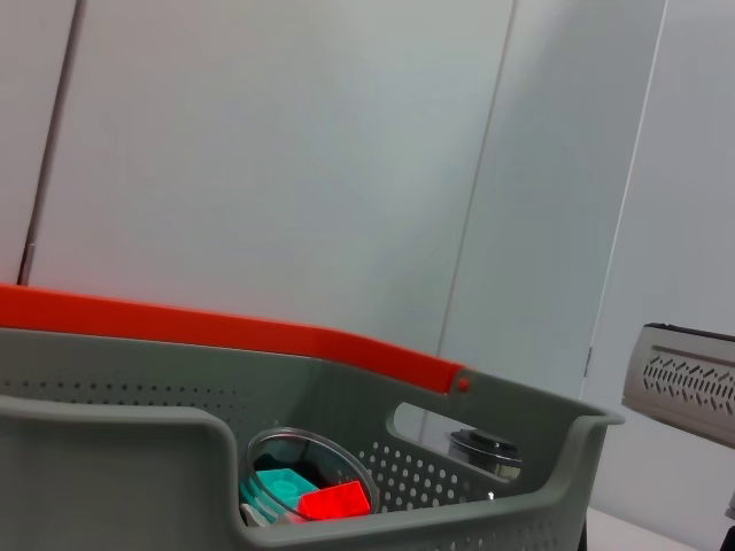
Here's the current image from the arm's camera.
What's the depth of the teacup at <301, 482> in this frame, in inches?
Approx. 14.8 in.
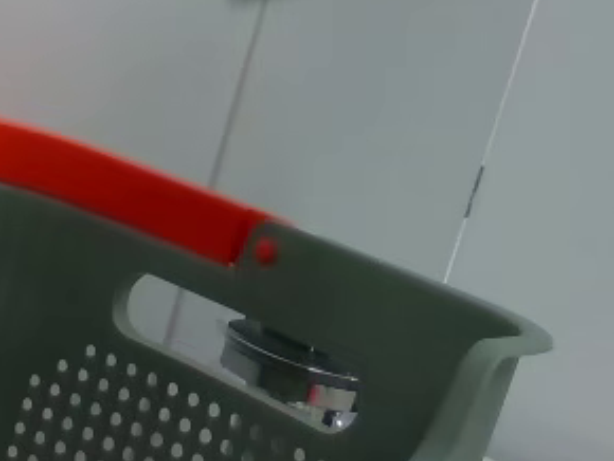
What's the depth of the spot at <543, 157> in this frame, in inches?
Approx. 38.9 in.
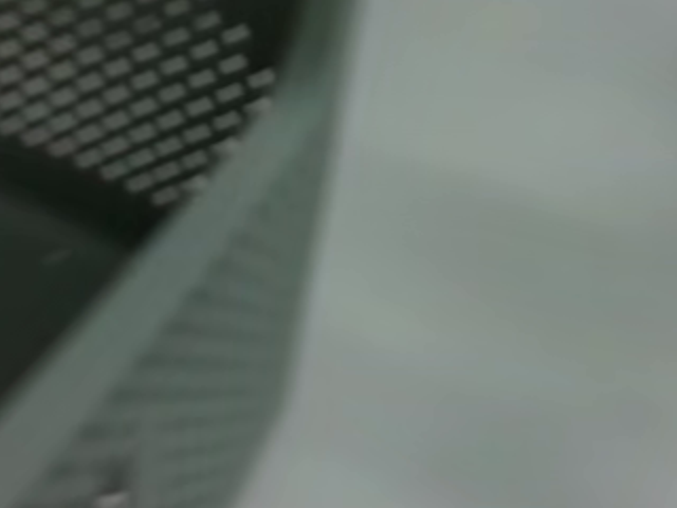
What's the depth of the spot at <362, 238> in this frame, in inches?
Approx. 18.7 in.
